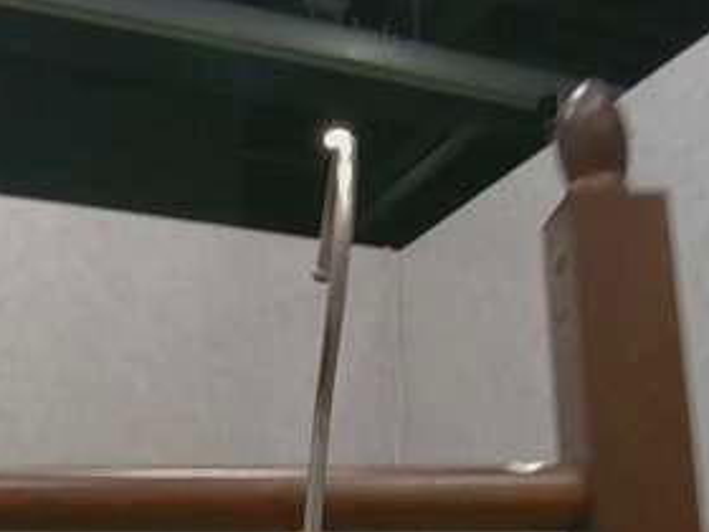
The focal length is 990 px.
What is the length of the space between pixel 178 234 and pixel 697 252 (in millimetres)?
1103

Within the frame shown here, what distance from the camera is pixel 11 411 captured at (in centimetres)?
196.0

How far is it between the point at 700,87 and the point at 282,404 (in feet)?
3.567

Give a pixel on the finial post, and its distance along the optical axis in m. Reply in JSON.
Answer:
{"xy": [626, 411], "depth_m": 0.339}

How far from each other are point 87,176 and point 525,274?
13.594 ft

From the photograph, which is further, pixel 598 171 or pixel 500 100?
pixel 500 100

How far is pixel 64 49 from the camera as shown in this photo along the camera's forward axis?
4.881 meters

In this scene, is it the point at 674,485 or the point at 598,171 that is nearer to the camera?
the point at 674,485

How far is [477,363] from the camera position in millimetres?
2029

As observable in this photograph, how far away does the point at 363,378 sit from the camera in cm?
230.6

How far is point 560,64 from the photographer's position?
16.189 feet

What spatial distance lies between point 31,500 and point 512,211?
1709 millimetres

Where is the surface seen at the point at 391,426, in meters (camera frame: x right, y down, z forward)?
(0.084, 0.377, 2.311)

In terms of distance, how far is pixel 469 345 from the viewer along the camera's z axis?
2.061m

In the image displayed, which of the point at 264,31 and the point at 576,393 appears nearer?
the point at 576,393

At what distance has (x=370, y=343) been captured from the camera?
7.711 ft

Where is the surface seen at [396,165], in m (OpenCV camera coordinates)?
(0.230, -0.567, 5.874)

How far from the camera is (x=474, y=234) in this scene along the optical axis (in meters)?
2.126
